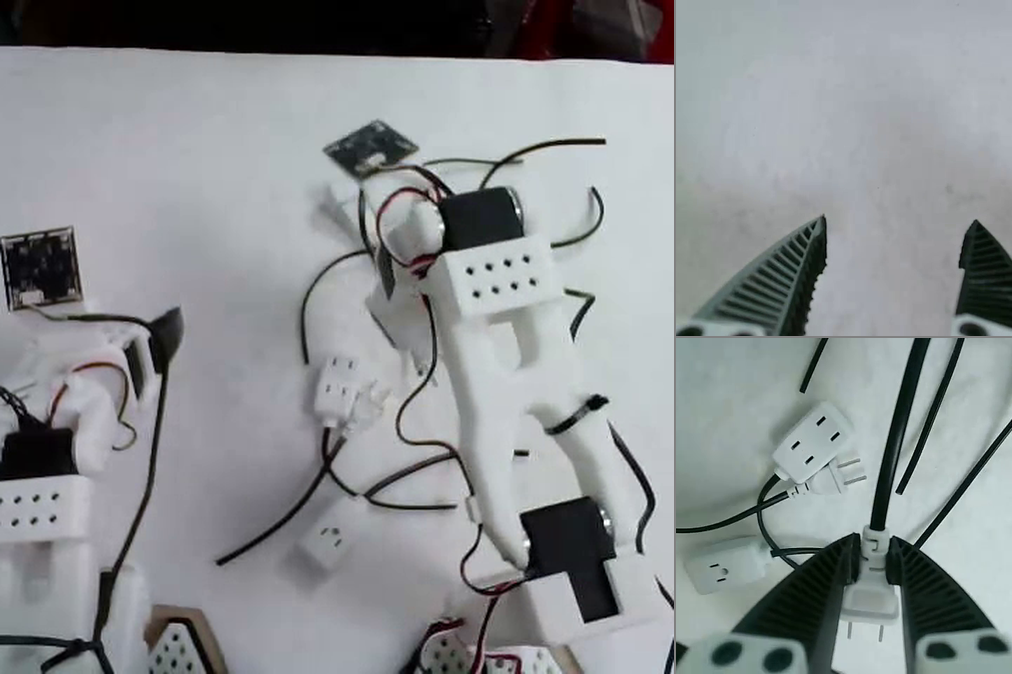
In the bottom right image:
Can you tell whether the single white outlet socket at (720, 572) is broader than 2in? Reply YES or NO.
NO

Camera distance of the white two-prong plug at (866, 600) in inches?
5.1in

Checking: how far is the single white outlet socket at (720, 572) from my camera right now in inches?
8.5in

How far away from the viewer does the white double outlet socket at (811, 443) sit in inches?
7.4in

